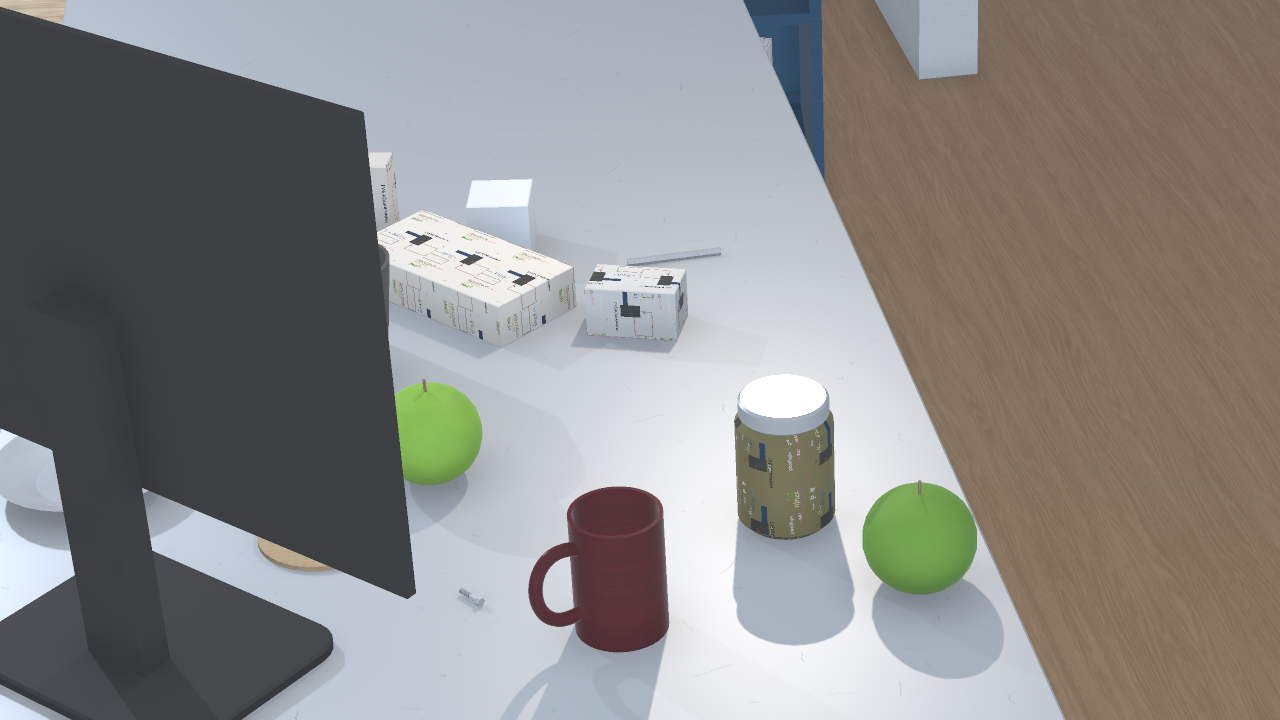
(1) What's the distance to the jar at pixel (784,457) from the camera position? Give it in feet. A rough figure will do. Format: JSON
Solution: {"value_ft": 6}
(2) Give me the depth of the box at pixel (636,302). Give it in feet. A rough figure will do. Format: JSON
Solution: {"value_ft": 7}
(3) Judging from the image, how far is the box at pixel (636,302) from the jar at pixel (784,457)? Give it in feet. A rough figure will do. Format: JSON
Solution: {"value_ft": 1}
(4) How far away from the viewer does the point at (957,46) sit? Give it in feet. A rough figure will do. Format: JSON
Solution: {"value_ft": 14}
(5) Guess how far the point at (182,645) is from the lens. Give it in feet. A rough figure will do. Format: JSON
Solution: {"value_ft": 6}
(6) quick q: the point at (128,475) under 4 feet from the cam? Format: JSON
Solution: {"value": false}
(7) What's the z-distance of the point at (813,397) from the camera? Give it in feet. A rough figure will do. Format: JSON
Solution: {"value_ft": 6}
